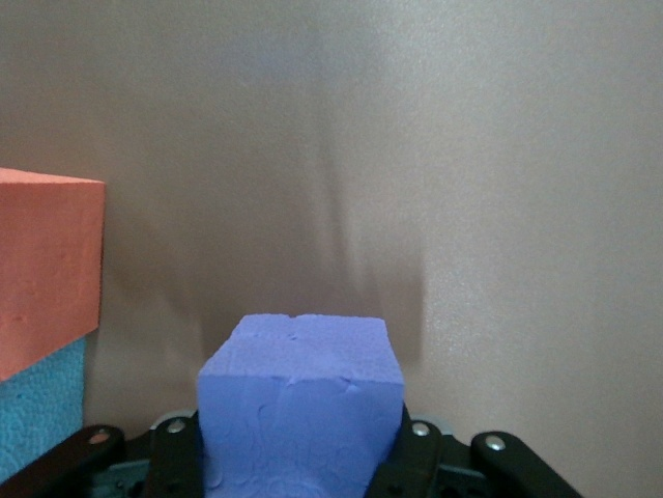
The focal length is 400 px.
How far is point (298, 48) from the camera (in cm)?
15.0
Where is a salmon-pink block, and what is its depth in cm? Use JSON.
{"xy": [52, 215], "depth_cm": 13.3}
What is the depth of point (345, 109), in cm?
15.2
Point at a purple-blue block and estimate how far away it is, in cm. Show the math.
Position in the image: (300, 394)
Edge pixels: (199, 406), (402, 406)
Apparent size = 402 - 199 = 203 px
Physical size ≈ 5.5 cm
Distance from the camera = focal length * physical size / apparent size = 400 * 5.5 / 203 = 10.8 cm
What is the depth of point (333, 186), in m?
0.157
